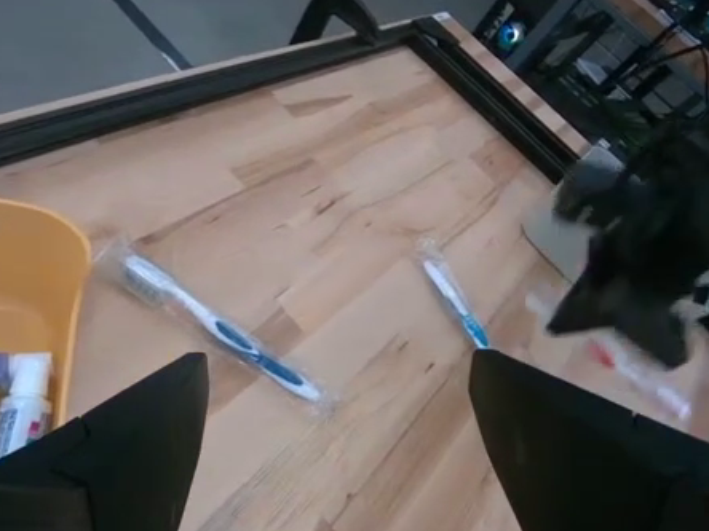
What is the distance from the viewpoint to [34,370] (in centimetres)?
24.6

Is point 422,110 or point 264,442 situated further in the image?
point 422,110

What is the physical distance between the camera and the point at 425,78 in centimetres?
72.3

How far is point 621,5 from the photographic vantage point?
1665mm

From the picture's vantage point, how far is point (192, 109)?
466mm

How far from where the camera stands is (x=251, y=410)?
33.5 cm

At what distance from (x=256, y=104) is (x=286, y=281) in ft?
0.690

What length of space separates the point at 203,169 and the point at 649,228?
0.334 m

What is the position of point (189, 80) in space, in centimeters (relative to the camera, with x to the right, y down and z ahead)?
(-15.4, -17.3, 46.9)

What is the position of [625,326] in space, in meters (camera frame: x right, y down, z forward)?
(0.165, 0.037, 0.335)

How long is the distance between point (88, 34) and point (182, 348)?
1.798 m

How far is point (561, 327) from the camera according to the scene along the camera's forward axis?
1.474 ft

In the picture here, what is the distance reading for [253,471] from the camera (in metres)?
0.314

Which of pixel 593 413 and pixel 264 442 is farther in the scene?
pixel 264 442

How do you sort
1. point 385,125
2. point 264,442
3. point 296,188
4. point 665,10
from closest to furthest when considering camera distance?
point 264,442
point 296,188
point 385,125
point 665,10

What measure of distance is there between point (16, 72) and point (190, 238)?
150.8 cm

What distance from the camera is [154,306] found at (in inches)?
13.40

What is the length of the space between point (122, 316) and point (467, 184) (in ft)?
1.401

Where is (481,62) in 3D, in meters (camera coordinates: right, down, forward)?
(0.194, -0.315, 0.829)

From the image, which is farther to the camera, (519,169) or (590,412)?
(519,169)

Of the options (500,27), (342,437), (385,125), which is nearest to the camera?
(342,437)

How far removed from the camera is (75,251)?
25.7 centimetres

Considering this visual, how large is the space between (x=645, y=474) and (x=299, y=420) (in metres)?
0.305
